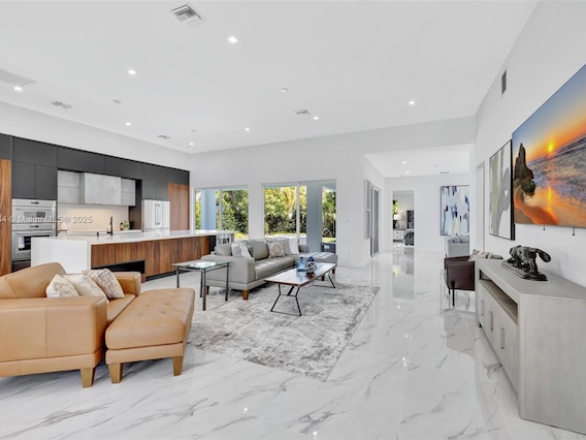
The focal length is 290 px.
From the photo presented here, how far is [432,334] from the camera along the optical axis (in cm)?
310

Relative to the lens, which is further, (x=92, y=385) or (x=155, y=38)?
(x=155, y=38)

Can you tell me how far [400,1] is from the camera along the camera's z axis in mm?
2827

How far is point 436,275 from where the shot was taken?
617cm

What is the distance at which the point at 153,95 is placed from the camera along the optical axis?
4.99 meters

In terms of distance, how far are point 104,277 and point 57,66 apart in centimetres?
325

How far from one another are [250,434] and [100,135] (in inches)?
295

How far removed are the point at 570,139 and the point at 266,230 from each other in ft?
22.9

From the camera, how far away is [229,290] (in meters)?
4.78

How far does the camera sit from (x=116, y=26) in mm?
3162

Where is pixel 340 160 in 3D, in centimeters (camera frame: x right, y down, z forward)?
(122, -151, 733)

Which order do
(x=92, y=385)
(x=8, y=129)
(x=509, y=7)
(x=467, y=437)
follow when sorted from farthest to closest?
1. (x=8, y=129)
2. (x=509, y=7)
3. (x=92, y=385)
4. (x=467, y=437)

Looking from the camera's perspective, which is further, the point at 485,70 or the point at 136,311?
the point at 485,70

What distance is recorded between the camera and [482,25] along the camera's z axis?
10.6 feet

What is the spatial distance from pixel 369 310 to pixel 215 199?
6.82 meters

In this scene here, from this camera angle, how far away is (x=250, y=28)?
10.6ft

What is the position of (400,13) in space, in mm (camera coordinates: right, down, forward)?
(1120, -2140, 3003)

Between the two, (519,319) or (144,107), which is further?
(144,107)

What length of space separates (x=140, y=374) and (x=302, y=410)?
53.4 inches

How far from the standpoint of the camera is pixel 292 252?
20.5 feet

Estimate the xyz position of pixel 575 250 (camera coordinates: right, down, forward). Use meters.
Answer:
(2.05, 0.22, 2.11)

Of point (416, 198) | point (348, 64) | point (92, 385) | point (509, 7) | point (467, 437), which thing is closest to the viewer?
point (467, 437)

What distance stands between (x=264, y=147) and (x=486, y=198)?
5594 millimetres
